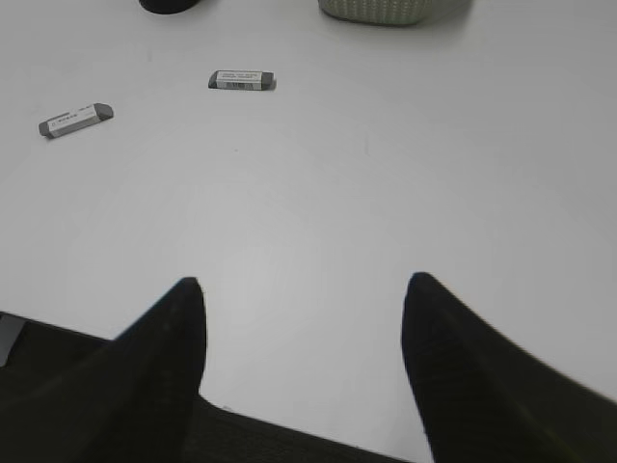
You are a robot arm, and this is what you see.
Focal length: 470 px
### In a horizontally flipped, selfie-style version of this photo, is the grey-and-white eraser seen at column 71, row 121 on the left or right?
Right.

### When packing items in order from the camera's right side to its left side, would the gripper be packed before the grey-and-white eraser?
Yes.

